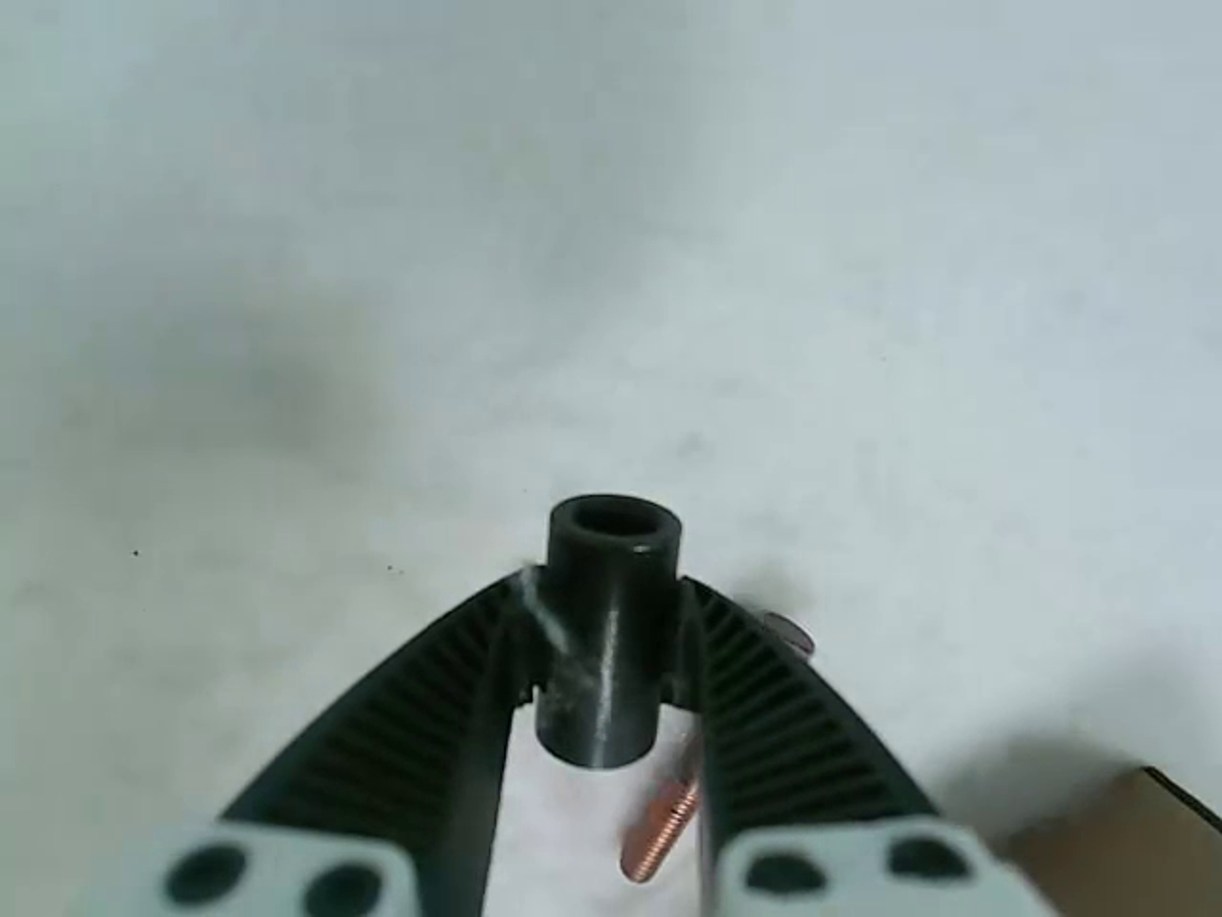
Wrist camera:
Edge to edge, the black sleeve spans 2 cm.
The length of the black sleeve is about 4 cm.
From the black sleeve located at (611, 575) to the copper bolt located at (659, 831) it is 10 cm.
